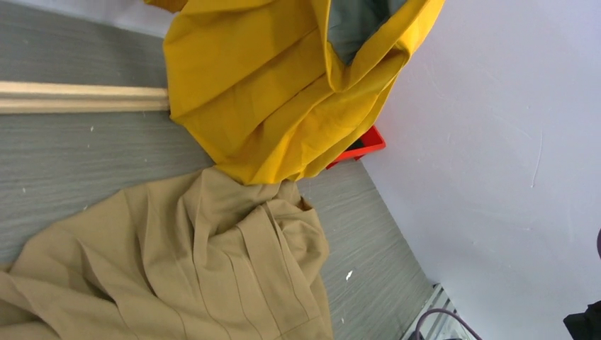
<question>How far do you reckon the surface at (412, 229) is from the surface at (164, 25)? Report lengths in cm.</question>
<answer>60.8 centimetres</answer>
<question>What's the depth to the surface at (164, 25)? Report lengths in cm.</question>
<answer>39.7 centimetres</answer>
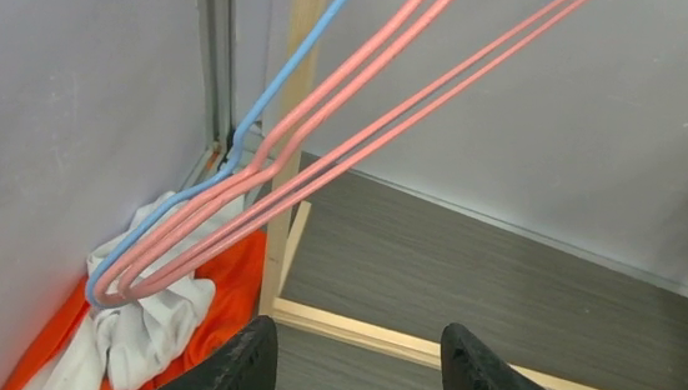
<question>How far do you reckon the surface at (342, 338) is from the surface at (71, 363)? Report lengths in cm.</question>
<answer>24.3 centimetres</answer>
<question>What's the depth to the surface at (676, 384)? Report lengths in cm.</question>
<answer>58.5 centimetres</answer>
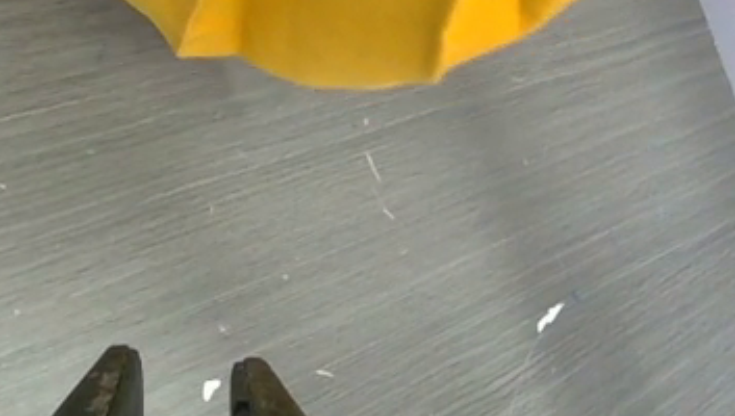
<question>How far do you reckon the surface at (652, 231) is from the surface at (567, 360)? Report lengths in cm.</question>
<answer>11.7 centimetres</answer>
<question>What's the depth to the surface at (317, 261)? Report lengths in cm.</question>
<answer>45.6 centimetres</answer>
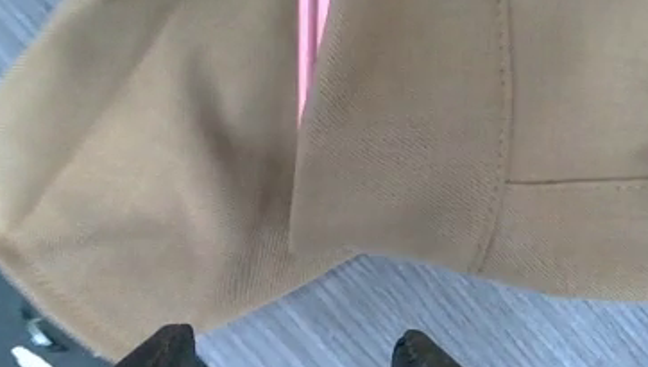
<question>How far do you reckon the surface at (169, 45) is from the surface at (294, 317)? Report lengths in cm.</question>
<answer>8.0 centimetres</answer>
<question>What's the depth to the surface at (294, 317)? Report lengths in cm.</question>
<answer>21.4 centimetres</answer>
